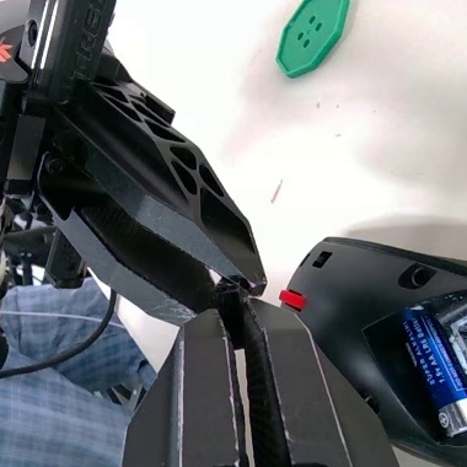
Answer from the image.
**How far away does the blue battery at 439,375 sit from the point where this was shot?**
Roughly 14.1 centimeters.

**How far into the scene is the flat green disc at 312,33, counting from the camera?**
Somewhere near 25.5 centimeters.

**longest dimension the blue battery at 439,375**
close to 3.7 centimeters

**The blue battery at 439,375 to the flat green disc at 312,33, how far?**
Roughly 19.5 centimeters.

